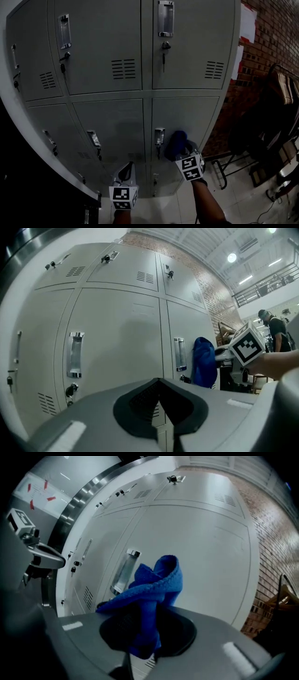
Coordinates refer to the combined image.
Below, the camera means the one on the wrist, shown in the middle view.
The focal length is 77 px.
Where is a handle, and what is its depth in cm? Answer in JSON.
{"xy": [179, 355], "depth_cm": 24.1}
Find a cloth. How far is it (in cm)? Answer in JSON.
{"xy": [204, 363], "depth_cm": 20.7}
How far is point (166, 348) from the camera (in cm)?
22.7
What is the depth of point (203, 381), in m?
0.200
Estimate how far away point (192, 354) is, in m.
0.266
